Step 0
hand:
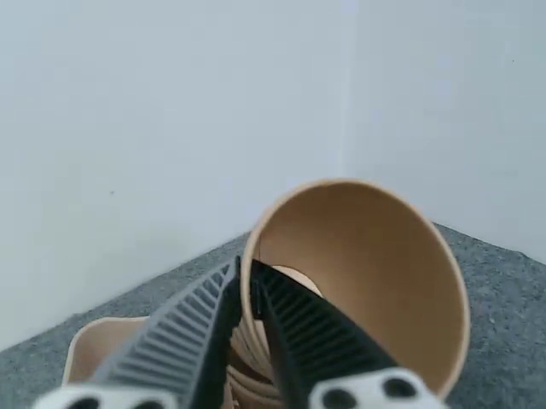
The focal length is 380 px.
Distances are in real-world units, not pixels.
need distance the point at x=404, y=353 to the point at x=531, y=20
around 49.7 centimetres
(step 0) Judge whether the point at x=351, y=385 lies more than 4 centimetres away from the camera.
yes
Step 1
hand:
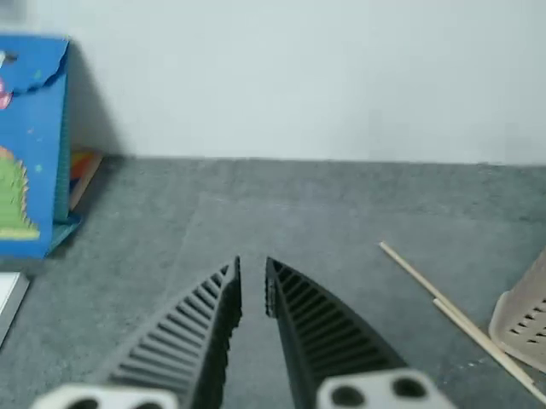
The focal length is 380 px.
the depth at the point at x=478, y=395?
around 35.1 centimetres
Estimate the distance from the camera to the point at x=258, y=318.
around 40.8 centimetres
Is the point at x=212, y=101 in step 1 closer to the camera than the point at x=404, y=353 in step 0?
no
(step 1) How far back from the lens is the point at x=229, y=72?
around 47.5 centimetres
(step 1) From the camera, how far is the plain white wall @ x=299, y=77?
around 47.2 centimetres
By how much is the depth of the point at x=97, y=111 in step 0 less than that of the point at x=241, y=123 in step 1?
15.4 centimetres
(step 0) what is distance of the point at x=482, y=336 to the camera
around 41.2 centimetres
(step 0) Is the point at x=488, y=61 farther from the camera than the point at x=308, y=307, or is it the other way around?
the point at x=488, y=61
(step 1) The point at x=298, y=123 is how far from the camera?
around 52.3 centimetres
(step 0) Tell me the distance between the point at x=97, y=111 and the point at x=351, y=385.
around 37.5 centimetres
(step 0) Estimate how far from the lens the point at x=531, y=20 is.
around 46.2 centimetres
